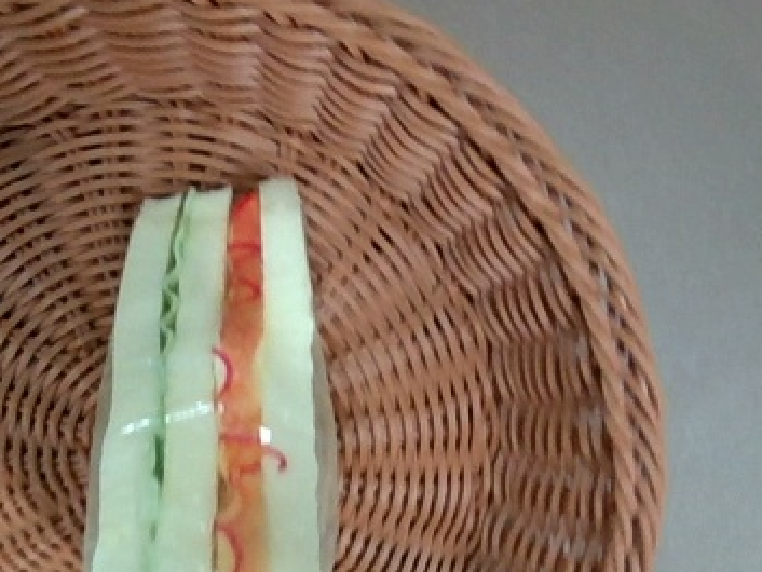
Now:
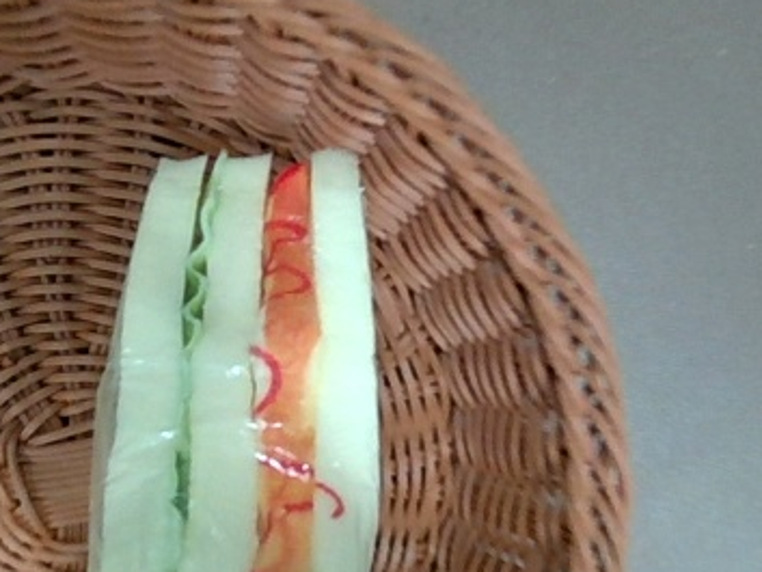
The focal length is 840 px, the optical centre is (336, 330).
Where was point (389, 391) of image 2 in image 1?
[430, 340]
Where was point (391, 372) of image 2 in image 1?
[430, 322]
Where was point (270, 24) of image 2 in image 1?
[284, 17]
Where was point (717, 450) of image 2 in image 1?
[743, 360]
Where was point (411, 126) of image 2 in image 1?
[420, 91]
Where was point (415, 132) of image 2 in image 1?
[425, 96]
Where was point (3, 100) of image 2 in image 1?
[52, 118]
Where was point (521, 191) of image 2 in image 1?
[526, 136]
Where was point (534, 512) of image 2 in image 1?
[576, 432]
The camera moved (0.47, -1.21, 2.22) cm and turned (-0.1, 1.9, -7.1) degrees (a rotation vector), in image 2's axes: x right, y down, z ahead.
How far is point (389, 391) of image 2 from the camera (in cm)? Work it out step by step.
In image 1: (430, 340)
Lens distortion: small
With the camera's turn undone = (430, 340) rotated by (0.1, -1.9, 7.1) degrees = (400, 348)
Parallax in y = 348 - 391 = -43 px
Pixels from centre = 348 - 330 = 18 px
Depth = (focal length × move down - pixels from centre × move ahead) / parallax = (840 × (-1.21) - 18 × 2.22) / (-43) = (-1016.4 - 39.96) / (-43) = -1056.36 / (-43) = 24.6 cm
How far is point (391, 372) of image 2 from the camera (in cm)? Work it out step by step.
In image 1: (430, 322)
Lens distortion: small
With the camera's turn undone = (430, 322) rotated by (0.1, -1.9, 7.1) degrees = (402, 330)
Parallax in y = 330 - 372 = -42 px
Pixels from centre = 330 - 330 = 0 px
Depth = (focal length × move down - pixels from centre × move ahead) / parallax = (840 × (-1.21) - 0 × 2.22) / (-42) = (-1016.4 - 0) / (-42) = -1016.4 / (-42) = 24.2 cm
